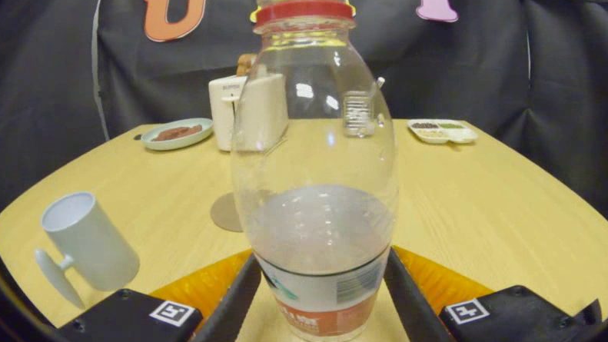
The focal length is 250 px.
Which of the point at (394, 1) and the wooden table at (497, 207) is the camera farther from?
point at (394, 1)

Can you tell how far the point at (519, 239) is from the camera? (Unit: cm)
19.9

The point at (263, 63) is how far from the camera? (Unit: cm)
8.3

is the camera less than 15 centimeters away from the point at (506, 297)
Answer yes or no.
Yes.

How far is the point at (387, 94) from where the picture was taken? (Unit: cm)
74.2

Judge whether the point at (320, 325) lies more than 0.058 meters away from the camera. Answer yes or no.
Yes.

